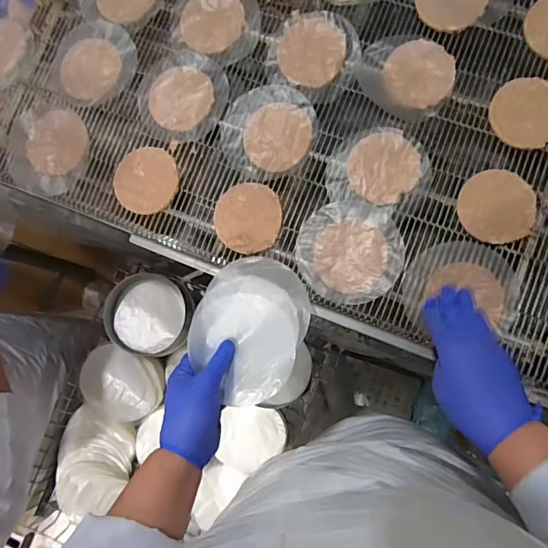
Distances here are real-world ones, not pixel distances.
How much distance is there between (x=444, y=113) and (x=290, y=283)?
0.287 meters

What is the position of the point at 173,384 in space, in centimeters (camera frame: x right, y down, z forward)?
(-10.8, 11.9, 47.1)

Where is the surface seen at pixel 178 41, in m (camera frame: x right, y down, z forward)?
(-0.127, -0.310, 0.583)

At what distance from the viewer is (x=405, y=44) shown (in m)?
0.551

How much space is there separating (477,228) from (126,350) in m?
0.604

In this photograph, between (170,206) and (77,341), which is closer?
(170,206)

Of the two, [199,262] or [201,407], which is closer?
[201,407]

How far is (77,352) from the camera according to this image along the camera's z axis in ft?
3.049

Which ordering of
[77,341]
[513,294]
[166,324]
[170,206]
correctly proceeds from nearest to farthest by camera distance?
1. [513,294]
2. [170,206]
3. [166,324]
4. [77,341]

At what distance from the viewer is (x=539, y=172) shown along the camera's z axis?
52.1 cm

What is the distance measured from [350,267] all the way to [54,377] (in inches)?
24.25

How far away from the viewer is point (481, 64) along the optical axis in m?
0.541

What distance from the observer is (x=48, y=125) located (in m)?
0.584

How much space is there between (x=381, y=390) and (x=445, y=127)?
92.3cm

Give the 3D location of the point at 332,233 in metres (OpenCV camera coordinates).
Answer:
(0.070, -0.048, 0.524)

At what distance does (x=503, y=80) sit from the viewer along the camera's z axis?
0.537 meters

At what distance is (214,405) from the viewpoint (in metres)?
0.459

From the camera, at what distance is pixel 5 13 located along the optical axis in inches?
26.92

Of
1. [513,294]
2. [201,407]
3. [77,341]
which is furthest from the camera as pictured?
[77,341]

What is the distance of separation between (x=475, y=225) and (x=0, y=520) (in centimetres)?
65.8

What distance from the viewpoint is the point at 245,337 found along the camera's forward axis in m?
0.487

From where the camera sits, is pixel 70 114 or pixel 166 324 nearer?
pixel 70 114

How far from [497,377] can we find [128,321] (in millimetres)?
610
